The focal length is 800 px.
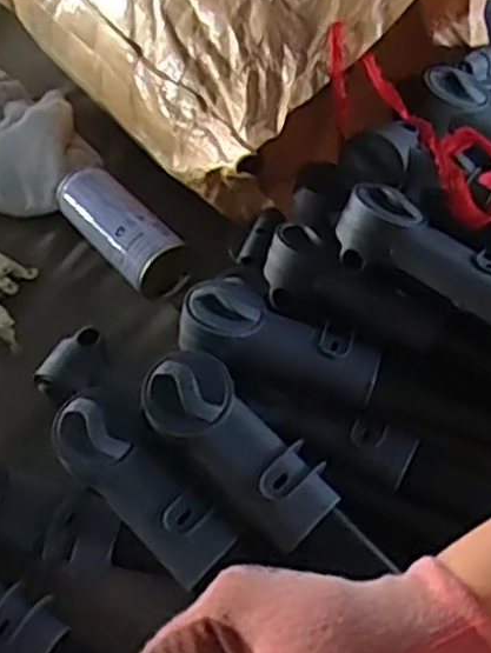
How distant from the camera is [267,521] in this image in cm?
57.2

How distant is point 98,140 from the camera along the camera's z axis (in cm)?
92.8

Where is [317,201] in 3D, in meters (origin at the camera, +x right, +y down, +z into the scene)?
(0.065, -0.113, 0.719)

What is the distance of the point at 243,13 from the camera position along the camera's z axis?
71.5cm

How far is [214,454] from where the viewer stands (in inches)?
23.00

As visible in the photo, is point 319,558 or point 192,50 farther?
point 192,50

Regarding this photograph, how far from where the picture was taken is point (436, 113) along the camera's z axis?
74.3 cm

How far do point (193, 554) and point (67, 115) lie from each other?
56.4 cm

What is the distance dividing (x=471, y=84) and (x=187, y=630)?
1.980 feet

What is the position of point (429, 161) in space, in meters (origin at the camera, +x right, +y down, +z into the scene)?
(0.160, -0.143, 0.684)

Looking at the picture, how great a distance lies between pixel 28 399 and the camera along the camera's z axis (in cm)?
75.7

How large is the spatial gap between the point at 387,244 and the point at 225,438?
0.201 metres

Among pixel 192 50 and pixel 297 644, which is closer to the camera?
pixel 297 644

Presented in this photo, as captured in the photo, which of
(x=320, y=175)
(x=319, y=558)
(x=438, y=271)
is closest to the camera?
(x=319, y=558)

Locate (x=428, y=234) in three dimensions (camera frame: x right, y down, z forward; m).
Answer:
(0.147, -0.074, 0.639)

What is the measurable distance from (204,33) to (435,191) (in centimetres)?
26.4

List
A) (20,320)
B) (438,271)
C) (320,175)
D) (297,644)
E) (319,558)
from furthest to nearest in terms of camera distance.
(20,320) → (320,175) → (438,271) → (319,558) → (297,644)

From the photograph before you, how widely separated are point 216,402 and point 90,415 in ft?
0.316

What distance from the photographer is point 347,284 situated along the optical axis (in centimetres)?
65.4

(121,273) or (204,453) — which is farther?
(121,273)

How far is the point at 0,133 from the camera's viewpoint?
916 mm

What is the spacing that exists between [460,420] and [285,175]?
348mm

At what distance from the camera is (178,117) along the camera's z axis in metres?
0.762
